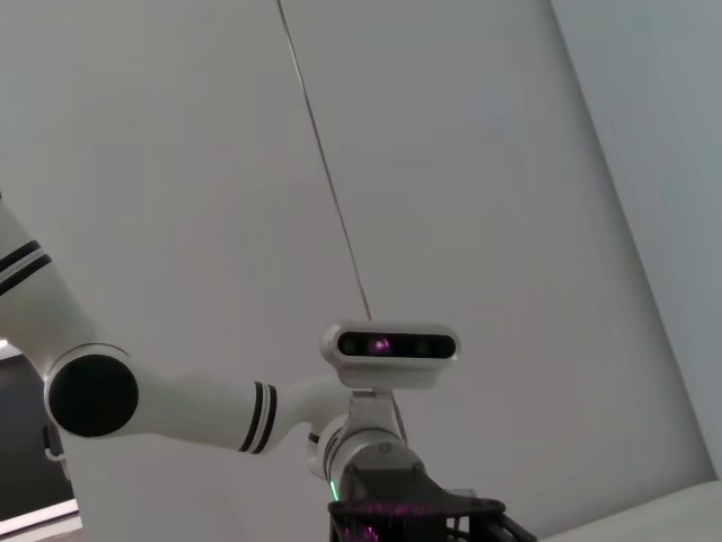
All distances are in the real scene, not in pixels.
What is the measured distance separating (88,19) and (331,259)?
0.417 metres

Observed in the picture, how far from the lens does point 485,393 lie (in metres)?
0.876

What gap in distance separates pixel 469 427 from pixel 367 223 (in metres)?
0.291

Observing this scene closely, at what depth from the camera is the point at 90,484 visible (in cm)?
78.7

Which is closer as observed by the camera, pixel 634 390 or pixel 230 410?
pixel 230 410

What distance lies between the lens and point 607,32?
2.866ft

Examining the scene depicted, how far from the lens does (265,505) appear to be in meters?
0.815

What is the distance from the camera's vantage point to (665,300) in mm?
899

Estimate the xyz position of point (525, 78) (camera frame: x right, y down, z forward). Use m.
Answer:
(0.213, -0.264, 0.936)

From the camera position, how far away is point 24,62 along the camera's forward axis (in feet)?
2.721

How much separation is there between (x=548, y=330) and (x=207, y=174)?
483mm

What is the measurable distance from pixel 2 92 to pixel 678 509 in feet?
3.086

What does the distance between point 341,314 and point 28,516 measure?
2.791 metres

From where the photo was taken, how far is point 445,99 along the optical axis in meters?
0.916

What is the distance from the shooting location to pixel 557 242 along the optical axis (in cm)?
92.0

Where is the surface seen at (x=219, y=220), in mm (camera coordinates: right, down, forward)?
(-185, -64, 846)

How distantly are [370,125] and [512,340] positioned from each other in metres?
0.336

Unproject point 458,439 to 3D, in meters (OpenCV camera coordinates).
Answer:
(0.113, 0.210, 0.861)

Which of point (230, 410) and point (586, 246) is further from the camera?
point (586, 246)

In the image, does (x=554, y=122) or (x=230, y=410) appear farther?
(x=554, y=122)

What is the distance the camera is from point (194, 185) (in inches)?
33.28
